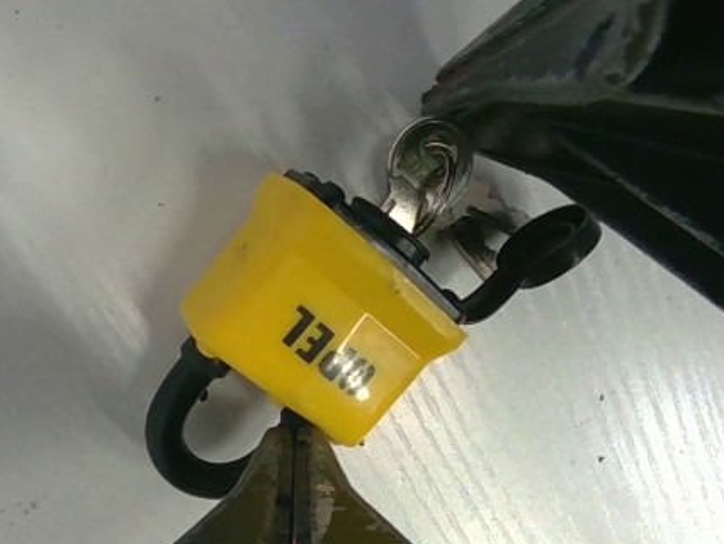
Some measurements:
Q1. Suppose the frame were flipped horizontally; would the yellow plastic-cased padlock then be leftward of the silver key at x=430, y=153? Return JSON.
A1. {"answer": "no"}

Q2. Which side of the photo, top or bottom, should a crop start from so that the silver key at x=430, y=153 disappears before the yellow plastic-cased padlock? Return JSON.
A2. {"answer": "top"}

Q3. After a horizontal flip of the picture, would the yellow plastic-cased padlock sit further to the left or right than the silver key at x=430, y=153? Return JSON.
A3. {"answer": "right"}

